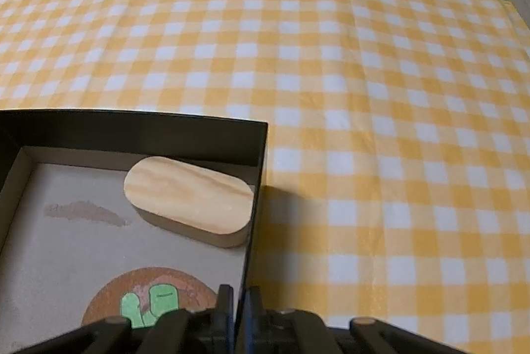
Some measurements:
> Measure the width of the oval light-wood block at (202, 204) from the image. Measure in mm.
43 mm.
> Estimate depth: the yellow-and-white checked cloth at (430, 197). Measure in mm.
246 mm.
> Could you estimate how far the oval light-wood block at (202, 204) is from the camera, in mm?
222 mm.
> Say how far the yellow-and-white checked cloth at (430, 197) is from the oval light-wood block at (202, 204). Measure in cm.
16.3 cm.
